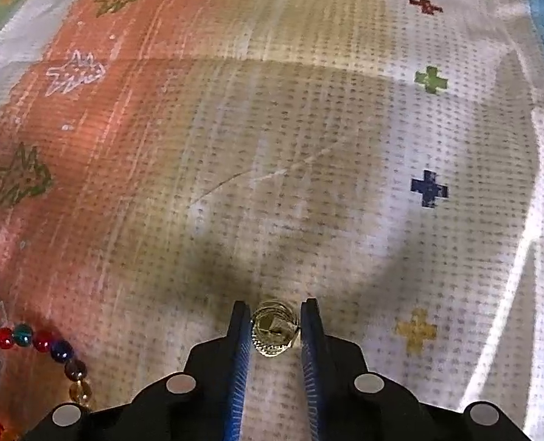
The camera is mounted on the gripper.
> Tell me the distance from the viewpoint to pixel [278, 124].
15.2 cm.
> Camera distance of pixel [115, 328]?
12.8 cm.
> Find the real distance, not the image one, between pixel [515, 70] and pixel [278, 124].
13.1 cm.
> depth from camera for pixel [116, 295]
13.3 cm.
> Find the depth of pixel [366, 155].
14.4 cm.
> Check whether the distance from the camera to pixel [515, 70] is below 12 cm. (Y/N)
N.
